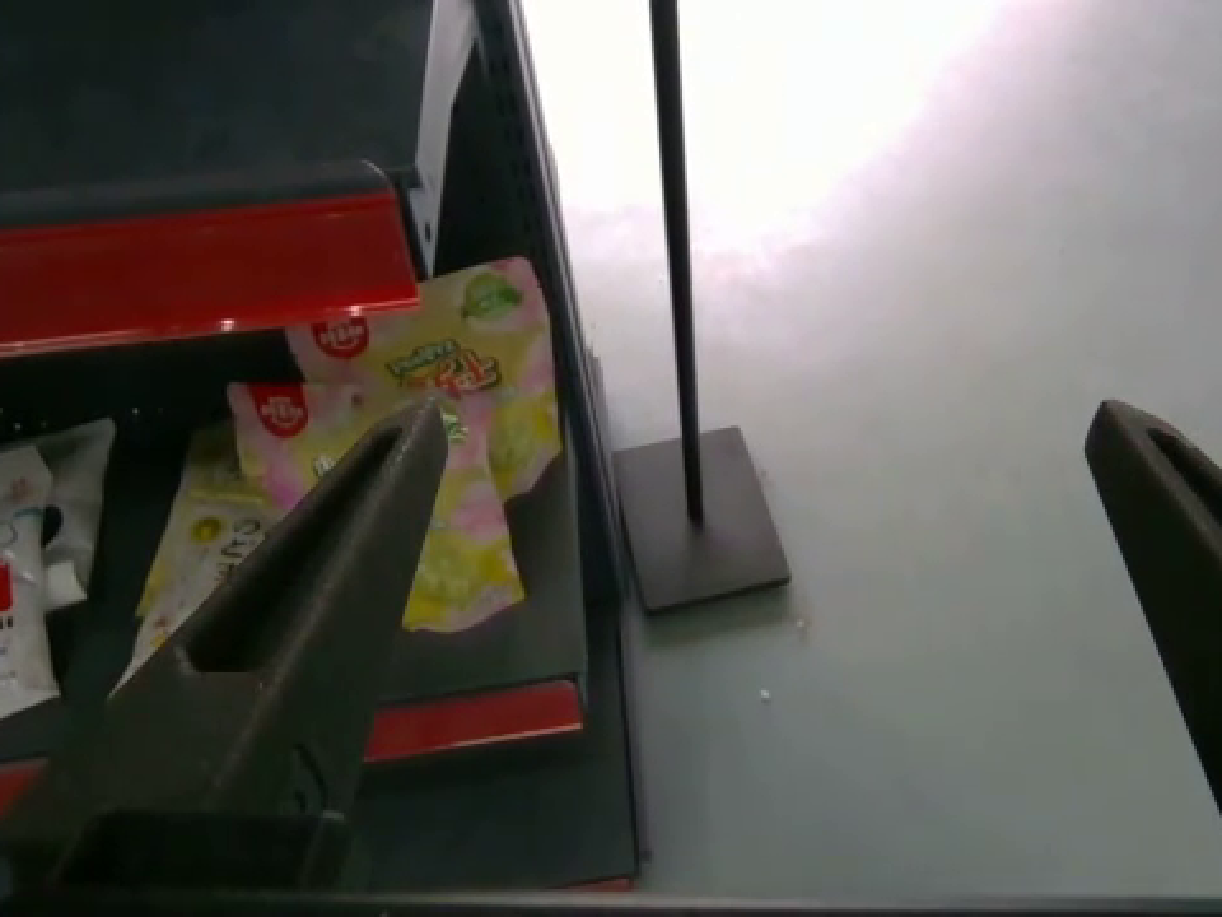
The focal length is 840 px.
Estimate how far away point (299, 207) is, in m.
0.26
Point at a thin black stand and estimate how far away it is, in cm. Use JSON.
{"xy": [709, 556], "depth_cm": 114.1}
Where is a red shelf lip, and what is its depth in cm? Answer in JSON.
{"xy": [288, 263], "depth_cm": 26.7}
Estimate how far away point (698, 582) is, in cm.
112.1
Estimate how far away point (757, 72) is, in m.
1.77
